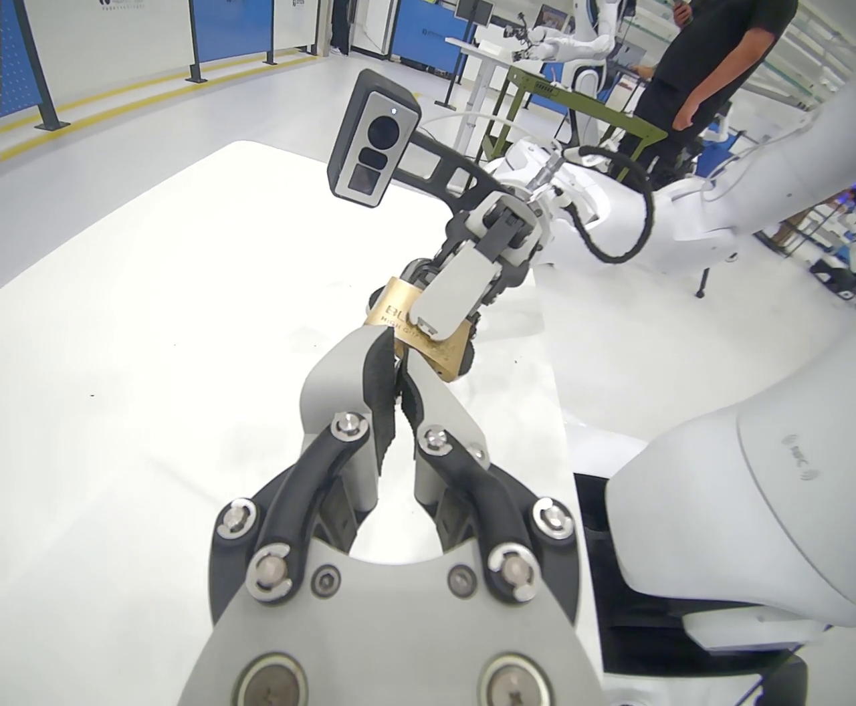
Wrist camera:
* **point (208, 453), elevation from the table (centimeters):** 0.0
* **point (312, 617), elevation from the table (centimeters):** 19.0
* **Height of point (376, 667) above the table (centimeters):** 19.5
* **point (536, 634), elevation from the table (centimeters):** 20.0
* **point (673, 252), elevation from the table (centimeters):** 13.5
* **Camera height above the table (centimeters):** 26.1
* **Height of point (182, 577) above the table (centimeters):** 0.0
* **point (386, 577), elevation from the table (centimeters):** 19.1
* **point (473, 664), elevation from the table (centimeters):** 19.8
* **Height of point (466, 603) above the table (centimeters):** 19.6
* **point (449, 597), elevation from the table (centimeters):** 19.5
